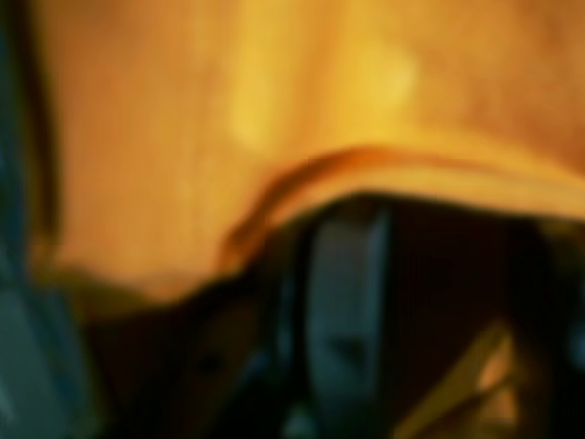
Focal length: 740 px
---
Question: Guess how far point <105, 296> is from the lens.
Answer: 96 millimetres

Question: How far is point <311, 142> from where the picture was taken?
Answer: 99 millimetres

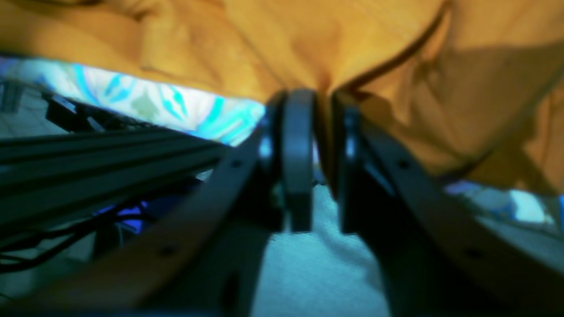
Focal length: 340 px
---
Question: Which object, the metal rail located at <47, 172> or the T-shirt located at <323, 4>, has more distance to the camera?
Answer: the metal rail

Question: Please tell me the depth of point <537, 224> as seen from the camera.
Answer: 144 millimetres

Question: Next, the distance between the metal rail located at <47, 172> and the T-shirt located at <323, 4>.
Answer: 259 millimetres

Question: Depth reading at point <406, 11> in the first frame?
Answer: 100 millimetres

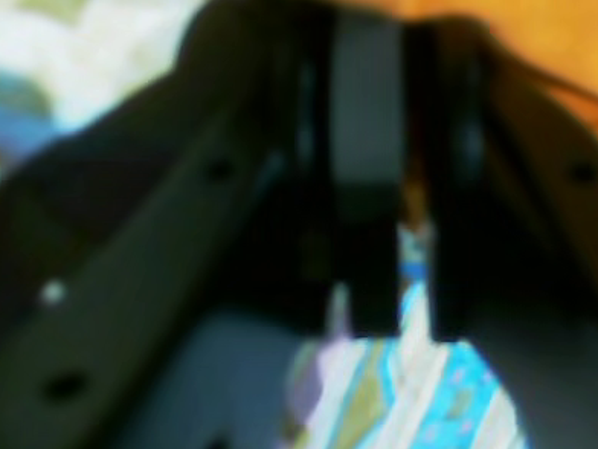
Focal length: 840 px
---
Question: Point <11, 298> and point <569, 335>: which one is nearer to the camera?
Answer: point <569, 335>

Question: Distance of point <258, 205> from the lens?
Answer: 82 millimetres

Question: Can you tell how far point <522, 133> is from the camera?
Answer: 85 millimetres

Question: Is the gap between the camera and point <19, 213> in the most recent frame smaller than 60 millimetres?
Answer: no

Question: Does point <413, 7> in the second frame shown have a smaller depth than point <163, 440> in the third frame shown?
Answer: no

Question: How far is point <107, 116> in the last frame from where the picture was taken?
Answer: 95 millimetres

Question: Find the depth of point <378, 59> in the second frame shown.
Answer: 126 millimetres

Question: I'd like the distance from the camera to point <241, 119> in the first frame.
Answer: 94 millimetres

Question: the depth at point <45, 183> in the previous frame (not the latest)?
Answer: 282 millimetres

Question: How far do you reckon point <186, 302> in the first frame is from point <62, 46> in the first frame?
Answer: 33 millimetres

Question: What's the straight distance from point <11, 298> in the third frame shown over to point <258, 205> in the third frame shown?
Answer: 35 millimetres

